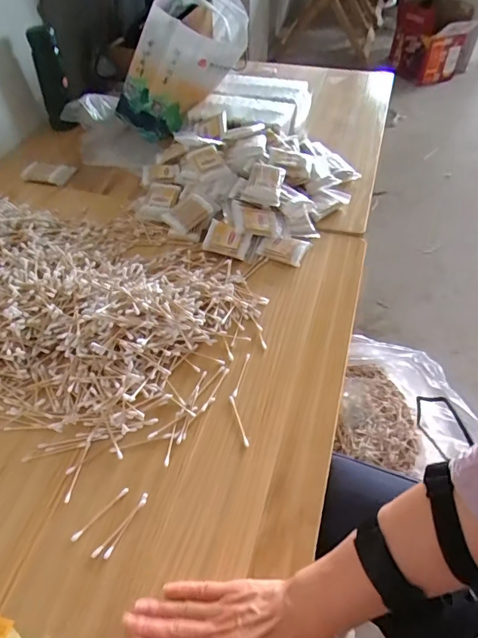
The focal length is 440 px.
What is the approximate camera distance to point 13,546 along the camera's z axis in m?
0.45

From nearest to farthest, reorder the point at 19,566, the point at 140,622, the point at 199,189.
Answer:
the point at 140,622, the point at 19,566, the point at 199,189

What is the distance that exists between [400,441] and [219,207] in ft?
2.17

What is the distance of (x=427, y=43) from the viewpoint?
218.4 cm

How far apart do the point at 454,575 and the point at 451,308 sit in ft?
4.45

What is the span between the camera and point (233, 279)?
28.83 inches

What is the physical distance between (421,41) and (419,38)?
1.00 inches

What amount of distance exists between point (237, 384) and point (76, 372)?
0.22 m

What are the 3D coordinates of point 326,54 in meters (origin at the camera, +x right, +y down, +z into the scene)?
(0.482, -1.464, 2.541)

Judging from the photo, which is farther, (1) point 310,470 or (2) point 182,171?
(2) point 182,171

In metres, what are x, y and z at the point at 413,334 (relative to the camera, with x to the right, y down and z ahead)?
(0.565, 0.052, 1.442)

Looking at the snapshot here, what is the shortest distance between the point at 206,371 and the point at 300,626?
1.072 ft

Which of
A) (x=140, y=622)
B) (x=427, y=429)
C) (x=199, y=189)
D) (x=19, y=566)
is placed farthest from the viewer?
(x=427, y=429)

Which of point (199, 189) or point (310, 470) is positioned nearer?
point (310, 470)

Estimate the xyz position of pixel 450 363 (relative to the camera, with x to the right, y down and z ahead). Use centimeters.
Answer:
(66.0, 13.9, 138.9)

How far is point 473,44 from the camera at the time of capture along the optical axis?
2.09 metres

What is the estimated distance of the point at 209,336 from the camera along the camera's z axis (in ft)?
2.11

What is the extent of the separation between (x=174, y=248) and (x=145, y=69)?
406mm

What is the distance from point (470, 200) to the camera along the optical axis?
166.3cm

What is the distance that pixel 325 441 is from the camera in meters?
0.55

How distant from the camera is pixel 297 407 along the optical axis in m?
0.58

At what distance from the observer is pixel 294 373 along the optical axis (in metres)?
0.62

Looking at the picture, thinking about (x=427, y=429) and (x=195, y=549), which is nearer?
(x=195, y=549)
